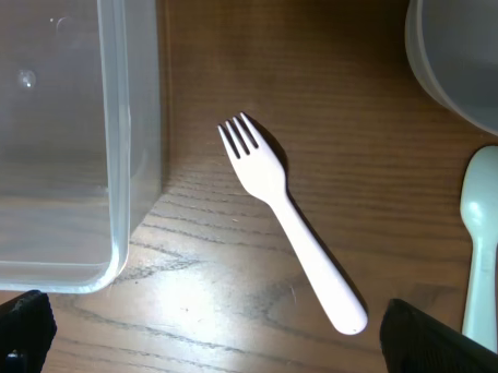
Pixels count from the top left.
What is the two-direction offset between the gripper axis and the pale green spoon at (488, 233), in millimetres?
Right 160 mm, down 34 mm
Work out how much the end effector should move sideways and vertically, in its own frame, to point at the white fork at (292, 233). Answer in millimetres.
Right 50 mm, down 44 mm
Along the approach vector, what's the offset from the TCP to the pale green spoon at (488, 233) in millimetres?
106 mm
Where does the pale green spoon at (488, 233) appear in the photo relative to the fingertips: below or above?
Above
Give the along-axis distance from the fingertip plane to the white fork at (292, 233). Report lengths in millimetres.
122 mm
